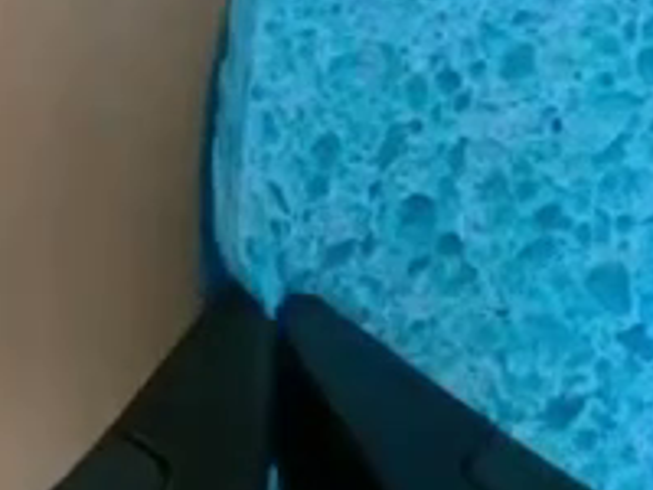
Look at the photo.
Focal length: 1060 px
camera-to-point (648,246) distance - 0.11 m
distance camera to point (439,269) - 0.11 m
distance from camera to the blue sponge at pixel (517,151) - 0.11 m
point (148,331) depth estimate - 0.13 m
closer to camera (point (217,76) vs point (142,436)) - Point (142,436)
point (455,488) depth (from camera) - 0.07 m
